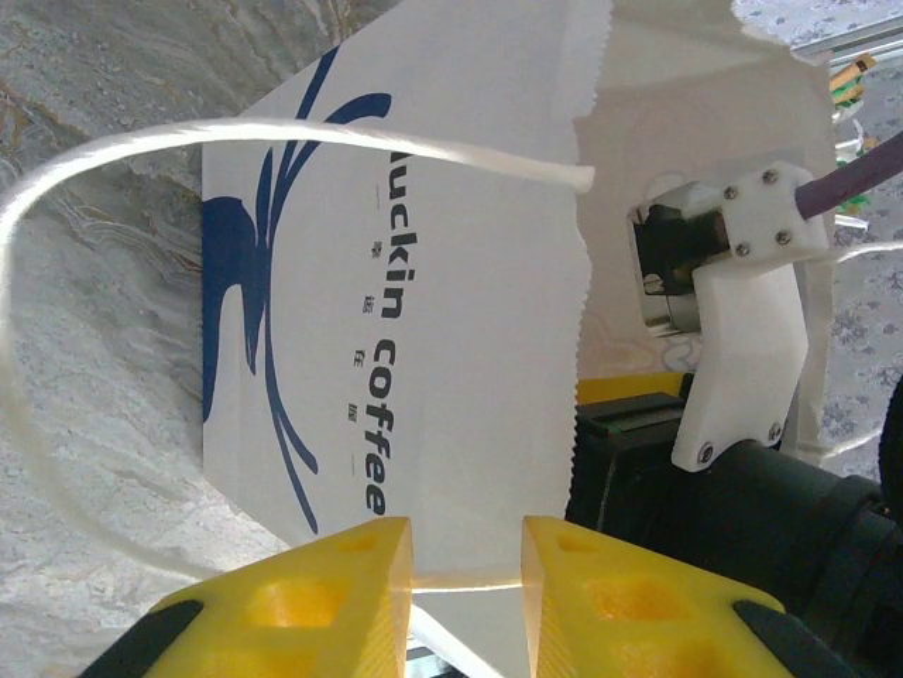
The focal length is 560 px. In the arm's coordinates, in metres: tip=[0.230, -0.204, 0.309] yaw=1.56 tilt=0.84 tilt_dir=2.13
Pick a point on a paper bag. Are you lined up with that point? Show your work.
Paper bag: pixel (423, 283)
Where the gripper would land if lowered vertically: (110, 393)
Error right in the image ≈ 0.033 m
Error up in the image ≈ 0.049 m
Image right, in the arm's axes = (cos(yaw), sin(yaw)) = (cos(1.56), sin(1.56)) = (0.011, 1.000)
Image up, in the arm's axes = (-sin(yaw), cos(yaw)) = (-1.000, 0.011)
Move = error right × image right + error up × image up = 0.033 × (0.011, 1.000) + 0.049 × (-1.000, 0.011) = (-0.049, 0.034) m
Goal = tip + move = (0.230, -0.204) + (-0.049, 0.034) = (0.181, -0.170) m
Distance to move = √((-0.049)² + 0.034²) = 0.060 m
Lined up (within 0.02 m)? 0.060 ≥ 0.02, so no
